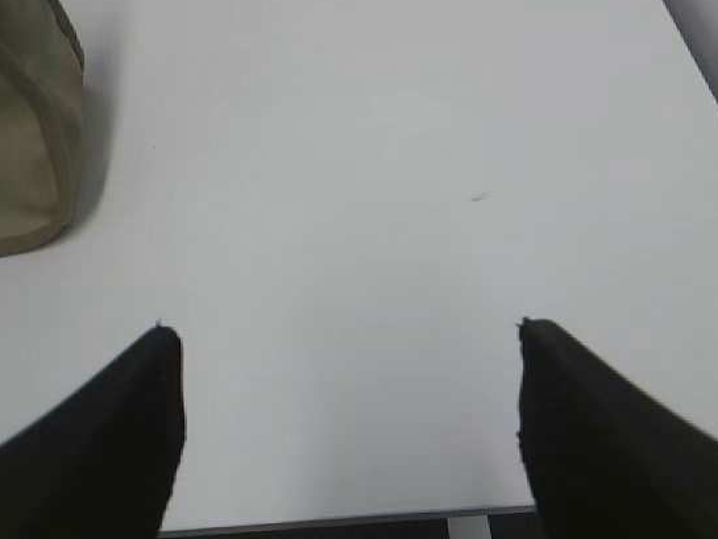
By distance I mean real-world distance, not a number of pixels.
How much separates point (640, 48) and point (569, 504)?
16.87 inches

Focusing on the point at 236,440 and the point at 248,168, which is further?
the point at 248,168

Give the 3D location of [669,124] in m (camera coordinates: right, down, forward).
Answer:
(0.199, -0.093, 0.414)

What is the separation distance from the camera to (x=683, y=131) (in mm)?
411

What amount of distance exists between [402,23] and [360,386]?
0.899 ft

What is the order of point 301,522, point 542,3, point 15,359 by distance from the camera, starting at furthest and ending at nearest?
point 542,3 → point 15,359 → point 301,522

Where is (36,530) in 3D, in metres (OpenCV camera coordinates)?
(-0.033, 0.026, 0.068)

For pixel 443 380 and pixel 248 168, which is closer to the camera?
pixel 443 380

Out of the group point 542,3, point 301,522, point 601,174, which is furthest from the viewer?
point 542,3

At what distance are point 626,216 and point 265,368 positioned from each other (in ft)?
0.741

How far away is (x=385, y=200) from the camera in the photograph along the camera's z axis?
1.283 feet

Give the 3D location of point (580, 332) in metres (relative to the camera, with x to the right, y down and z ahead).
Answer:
(0.118, 0.033, 0.347)

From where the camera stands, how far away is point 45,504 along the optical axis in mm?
70

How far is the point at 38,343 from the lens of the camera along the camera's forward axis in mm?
353

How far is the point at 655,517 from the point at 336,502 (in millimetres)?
253

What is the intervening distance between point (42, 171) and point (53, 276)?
60 millimetres

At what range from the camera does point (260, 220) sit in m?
0.387

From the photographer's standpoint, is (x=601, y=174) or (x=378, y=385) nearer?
(x=378, y=385)

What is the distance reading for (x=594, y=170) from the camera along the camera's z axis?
0.398 meters

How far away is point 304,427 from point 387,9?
0.311m

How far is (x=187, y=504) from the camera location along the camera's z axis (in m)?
0.311

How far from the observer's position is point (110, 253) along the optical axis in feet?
1.240

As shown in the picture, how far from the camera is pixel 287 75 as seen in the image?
0.442 m
